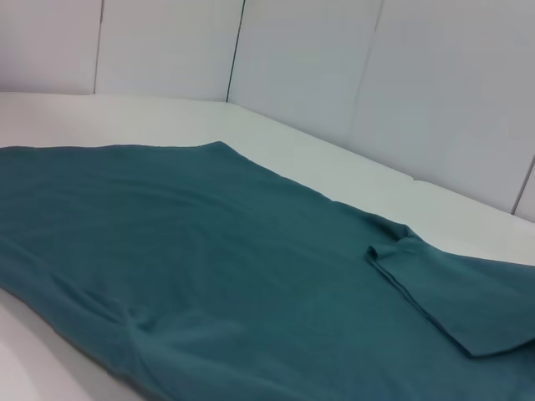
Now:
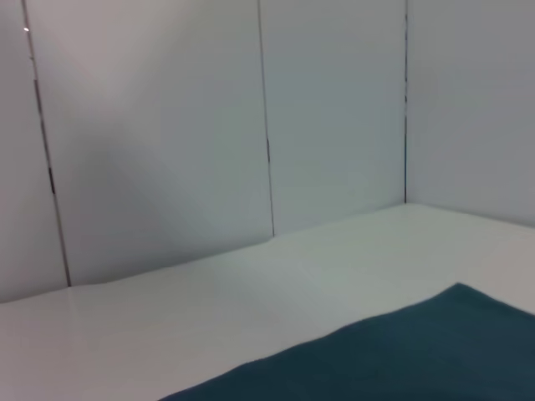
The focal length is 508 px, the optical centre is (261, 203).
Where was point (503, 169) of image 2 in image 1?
[303, 84]
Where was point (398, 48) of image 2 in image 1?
out of view
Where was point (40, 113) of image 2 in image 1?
out of view
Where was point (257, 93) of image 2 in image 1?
out of view
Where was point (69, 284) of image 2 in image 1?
out of view
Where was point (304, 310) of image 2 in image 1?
[100, 140]
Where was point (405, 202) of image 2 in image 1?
[226, 101]
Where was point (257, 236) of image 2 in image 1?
[78, 88]
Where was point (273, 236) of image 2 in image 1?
[94, 93]
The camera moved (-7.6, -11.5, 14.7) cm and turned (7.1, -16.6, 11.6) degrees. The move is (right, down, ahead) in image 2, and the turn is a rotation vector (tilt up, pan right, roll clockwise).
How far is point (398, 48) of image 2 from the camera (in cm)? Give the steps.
In image 1: out of view, so can't triangulate
Depth ≈ 110.5 cm
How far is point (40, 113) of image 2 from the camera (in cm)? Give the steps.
In image 1: out of view, so can't triangulate
Depth ≈ 77.9 cm
